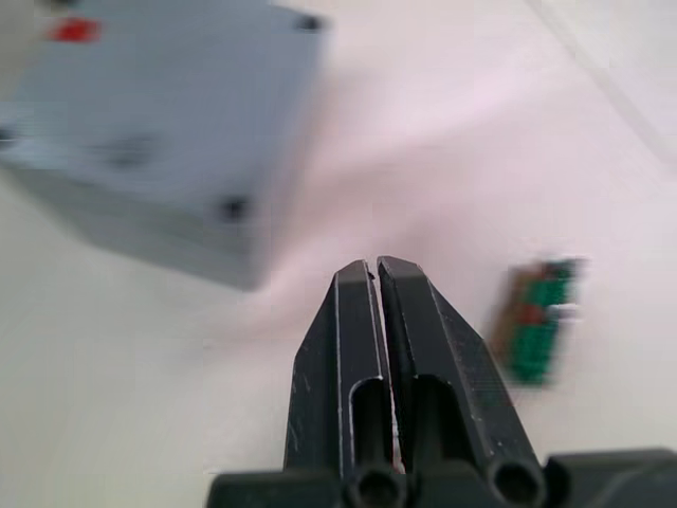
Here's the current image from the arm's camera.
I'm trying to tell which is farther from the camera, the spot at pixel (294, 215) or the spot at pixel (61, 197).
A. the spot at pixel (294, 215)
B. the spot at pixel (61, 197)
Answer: A.
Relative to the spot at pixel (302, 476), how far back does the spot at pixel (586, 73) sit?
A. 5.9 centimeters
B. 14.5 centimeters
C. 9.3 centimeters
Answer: B.
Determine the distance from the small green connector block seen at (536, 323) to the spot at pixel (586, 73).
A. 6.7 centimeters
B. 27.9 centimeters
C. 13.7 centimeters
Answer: C.
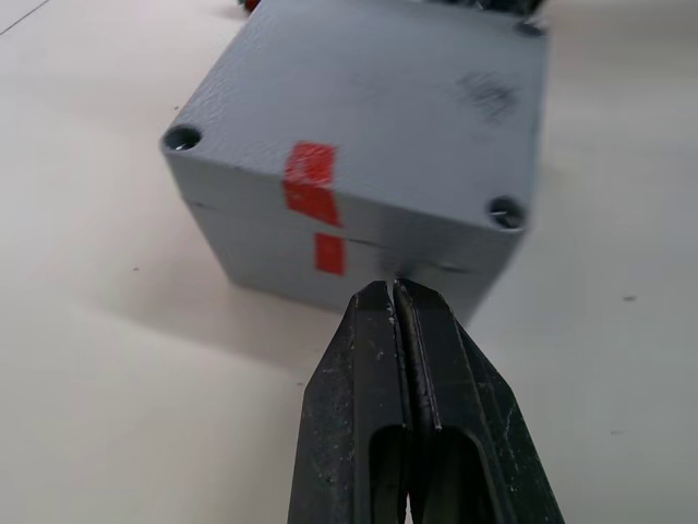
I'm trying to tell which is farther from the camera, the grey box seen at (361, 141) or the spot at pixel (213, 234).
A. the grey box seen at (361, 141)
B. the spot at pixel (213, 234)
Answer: B.
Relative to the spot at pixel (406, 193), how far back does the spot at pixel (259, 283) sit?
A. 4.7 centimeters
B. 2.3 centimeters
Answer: A.
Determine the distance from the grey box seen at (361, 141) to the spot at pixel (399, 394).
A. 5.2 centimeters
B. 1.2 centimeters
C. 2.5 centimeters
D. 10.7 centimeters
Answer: A.
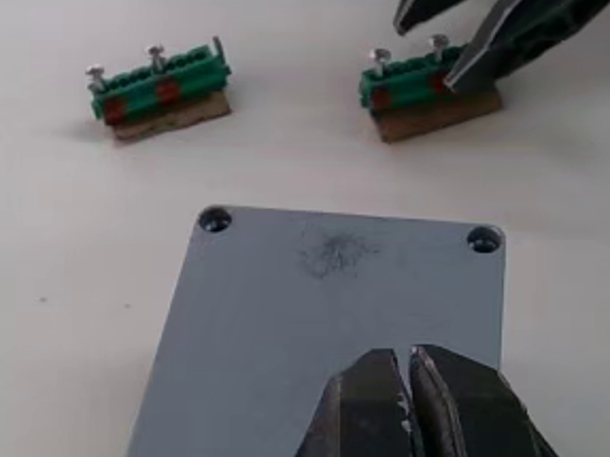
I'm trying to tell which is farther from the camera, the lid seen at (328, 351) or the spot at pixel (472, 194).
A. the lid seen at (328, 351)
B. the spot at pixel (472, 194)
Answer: B.
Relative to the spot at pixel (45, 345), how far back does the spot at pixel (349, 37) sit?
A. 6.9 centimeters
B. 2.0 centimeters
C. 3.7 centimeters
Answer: A.
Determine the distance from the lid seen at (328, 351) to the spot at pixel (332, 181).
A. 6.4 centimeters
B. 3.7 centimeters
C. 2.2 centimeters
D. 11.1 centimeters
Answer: D.
